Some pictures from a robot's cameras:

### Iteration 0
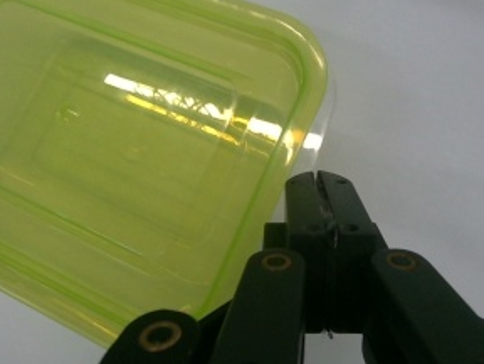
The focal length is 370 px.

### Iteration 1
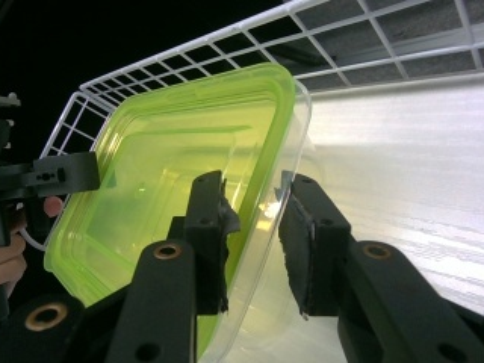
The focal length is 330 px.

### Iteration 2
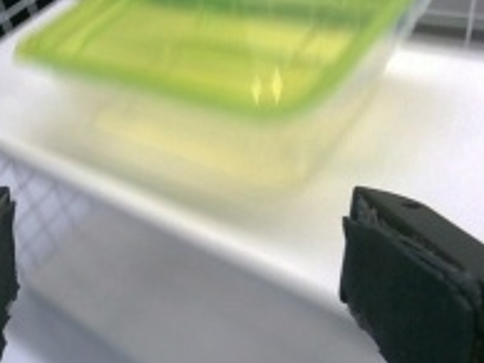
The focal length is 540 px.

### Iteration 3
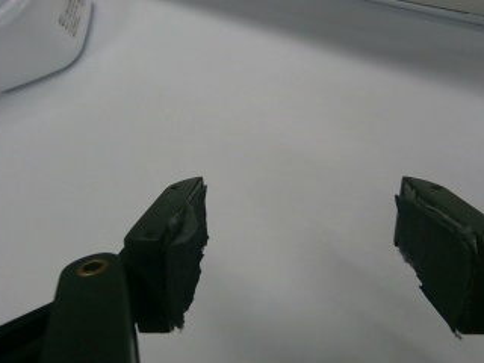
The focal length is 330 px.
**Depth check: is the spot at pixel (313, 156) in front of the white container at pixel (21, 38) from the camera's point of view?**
Yep.

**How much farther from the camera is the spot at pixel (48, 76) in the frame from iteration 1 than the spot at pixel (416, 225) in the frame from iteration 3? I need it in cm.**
89.2

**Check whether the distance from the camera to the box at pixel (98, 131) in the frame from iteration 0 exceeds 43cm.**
Nope.

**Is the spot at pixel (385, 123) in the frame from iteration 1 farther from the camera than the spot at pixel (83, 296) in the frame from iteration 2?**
Nope.

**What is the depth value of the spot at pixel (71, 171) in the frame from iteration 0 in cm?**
17.4

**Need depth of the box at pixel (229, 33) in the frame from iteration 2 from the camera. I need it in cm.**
25.8

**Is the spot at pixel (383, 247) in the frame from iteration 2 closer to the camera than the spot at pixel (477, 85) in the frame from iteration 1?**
Yep.

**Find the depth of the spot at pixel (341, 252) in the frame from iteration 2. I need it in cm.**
19.8

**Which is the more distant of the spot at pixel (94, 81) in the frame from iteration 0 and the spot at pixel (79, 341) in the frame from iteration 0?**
spot at pixel (94, 81) in the frame from iteration 0

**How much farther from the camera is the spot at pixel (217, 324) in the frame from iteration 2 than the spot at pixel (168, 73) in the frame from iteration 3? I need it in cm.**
13.5

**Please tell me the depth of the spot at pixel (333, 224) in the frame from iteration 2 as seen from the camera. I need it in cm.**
20.7

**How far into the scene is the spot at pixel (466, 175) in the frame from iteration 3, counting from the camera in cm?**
14.2

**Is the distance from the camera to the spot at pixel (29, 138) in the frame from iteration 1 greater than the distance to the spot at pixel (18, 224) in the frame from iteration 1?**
Yep.

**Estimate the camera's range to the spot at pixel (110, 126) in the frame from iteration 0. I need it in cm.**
17.5

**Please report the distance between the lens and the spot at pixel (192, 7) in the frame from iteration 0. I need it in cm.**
17.8

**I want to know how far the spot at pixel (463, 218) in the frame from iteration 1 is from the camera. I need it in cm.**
10.6

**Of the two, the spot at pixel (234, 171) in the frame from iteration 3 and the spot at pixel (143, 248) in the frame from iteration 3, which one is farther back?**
spot at pixel (234, 171) in the frame from iteration 3

